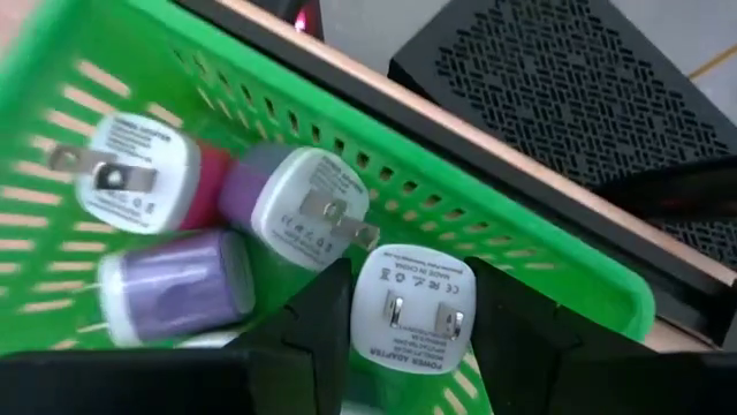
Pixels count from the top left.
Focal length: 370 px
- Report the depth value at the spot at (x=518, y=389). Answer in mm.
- 70 mm
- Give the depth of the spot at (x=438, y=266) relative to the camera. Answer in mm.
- 88 mm
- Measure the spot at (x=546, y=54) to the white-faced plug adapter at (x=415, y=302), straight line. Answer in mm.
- 473 mm
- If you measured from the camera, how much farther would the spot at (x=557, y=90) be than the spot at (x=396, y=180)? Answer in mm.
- 351 mm
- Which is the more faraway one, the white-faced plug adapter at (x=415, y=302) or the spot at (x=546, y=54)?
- the spot at (x=546, y=54)
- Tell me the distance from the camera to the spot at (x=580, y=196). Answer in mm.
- 140 mm
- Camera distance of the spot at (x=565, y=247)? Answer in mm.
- 91 mm
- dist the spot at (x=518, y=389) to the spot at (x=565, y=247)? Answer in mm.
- 38 mm
